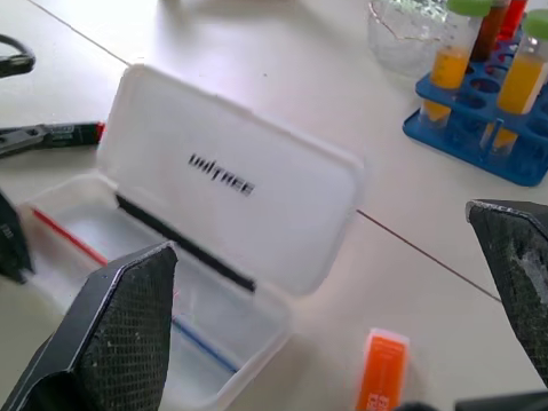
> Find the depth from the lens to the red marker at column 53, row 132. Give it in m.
Its depth is about 0.370 meters.
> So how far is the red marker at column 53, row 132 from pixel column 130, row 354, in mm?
I'd say 344 millimeters.
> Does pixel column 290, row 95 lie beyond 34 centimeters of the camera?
Yes.
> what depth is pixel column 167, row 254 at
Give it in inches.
Depth: 4.0 inches.
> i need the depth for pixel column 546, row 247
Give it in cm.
Around 7.0 centimeters.
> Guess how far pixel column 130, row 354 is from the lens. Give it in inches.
Around 2.9 inches.
